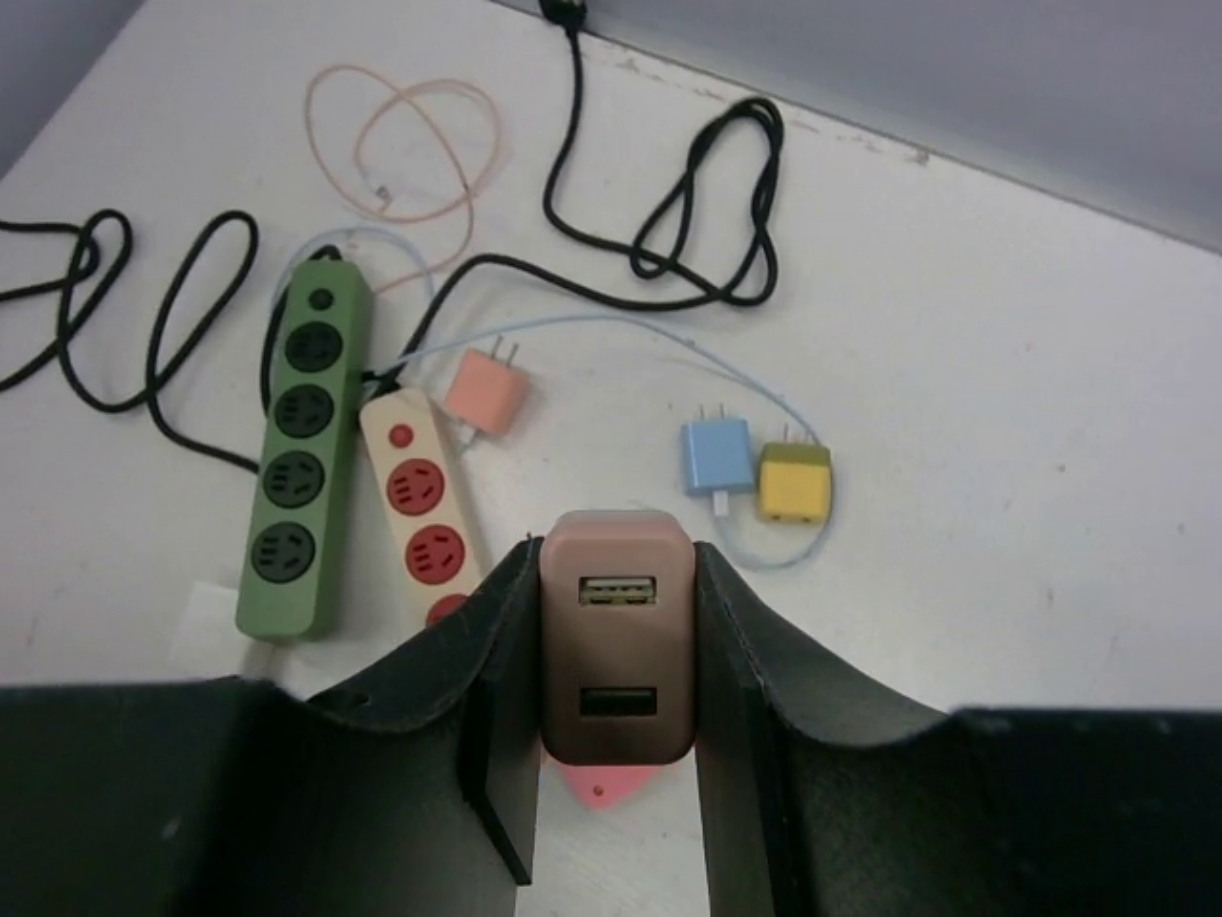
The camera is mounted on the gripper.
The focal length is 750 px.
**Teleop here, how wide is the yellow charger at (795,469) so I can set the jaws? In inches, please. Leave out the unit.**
1.7

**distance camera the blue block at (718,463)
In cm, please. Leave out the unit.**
45.6

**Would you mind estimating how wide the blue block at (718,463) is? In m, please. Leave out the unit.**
0.042

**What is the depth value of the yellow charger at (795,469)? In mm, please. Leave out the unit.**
451

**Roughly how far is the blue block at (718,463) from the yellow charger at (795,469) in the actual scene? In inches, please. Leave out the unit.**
1.8

